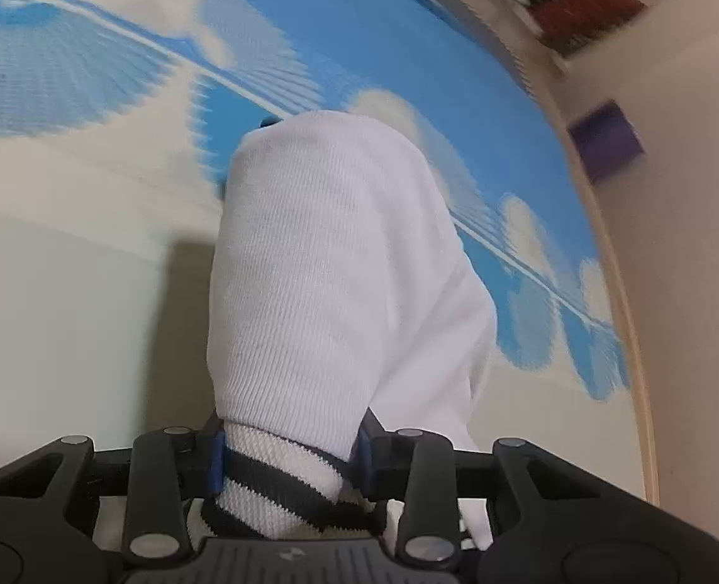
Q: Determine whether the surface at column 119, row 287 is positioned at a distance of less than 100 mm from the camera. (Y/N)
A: N
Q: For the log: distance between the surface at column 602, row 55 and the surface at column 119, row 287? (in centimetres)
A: Roughly 158.5 cm
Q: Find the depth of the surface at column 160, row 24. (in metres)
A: Roughly 0.302 m
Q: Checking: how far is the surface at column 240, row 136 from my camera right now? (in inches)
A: Roughly 12.5 in
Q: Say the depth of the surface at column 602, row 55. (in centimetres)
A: Roughly 124.3 cm
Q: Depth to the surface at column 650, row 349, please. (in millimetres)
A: Roughly 1162 mm
